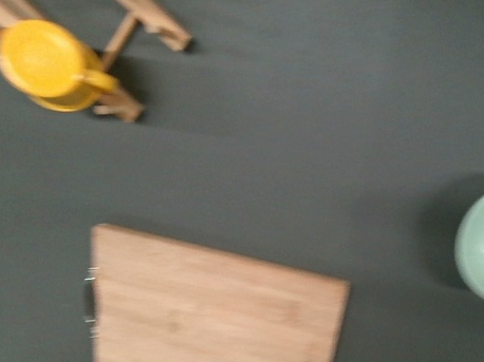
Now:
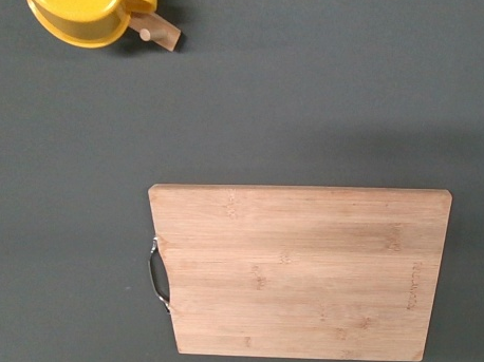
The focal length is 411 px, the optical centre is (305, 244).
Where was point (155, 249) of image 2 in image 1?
[91, 278]
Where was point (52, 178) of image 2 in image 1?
[21, 200]
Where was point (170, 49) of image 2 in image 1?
[129, 120]
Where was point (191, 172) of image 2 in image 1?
[133, 220]
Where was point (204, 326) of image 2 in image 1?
[121, 355]
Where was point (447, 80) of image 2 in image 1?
[352, 189]
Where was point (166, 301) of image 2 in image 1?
[92, 325]
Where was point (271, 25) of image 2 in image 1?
[213, 118]
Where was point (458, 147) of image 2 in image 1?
[358, 246]
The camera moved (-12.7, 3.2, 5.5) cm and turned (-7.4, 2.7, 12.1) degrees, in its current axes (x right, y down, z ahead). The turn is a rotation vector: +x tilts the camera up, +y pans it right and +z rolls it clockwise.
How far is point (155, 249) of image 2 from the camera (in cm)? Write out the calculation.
Match in image 1: (91, 278)
Lens distortion: small
Without the rotation = (91, 278) rotated by (7.4, -2.7, -12.1) degrees = (75, 272)
Disparity in x = 75 - 155 = -80 px
Pixels from centre = 75 - 305 = -230 px
Depth = (focal length * move right - pixels from centre * move ahead) / disparity = (411 * (-12.7) - (-230) * 5.5) / (-80) = (-5219.7 - (-1265)) / (-80) = -3954.7 / (-80) = 49.4 cm
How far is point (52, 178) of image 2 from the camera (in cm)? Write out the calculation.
Match in image 1: (21, 200)
Lens distortion: small
Without the rotation = (21, 200) rotated by (7.4, -2.7, -12.1) degrees = (-21, 209)
Disparity in x = -21 - 52 = -73 px
Pixels from centre = -21 - 305 = -326 px
Depth = (focal length * move right - pixels from centre * move ahead) / disparity = (411 * (-12.7) - (-326) * 5.5) / (-73) = (-5219.7 - (-1793)) / (-73) = -3426.7 / (-73) = 46.9 cm
